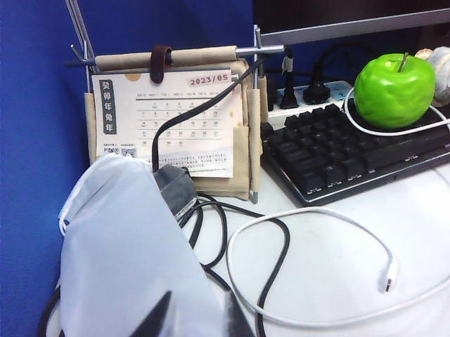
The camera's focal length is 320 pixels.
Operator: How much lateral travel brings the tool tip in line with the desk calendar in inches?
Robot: left by 3.9 inches
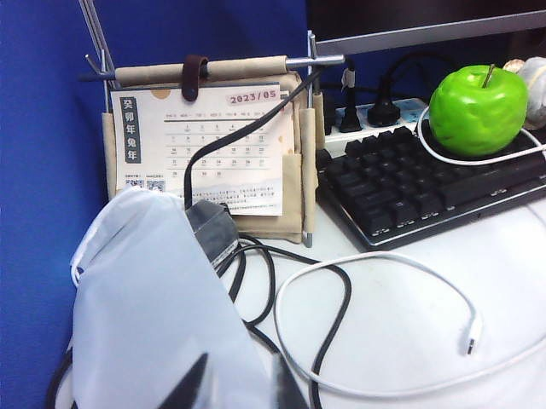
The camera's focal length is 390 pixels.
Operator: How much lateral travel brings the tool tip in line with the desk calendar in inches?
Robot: left by 3.9 inches
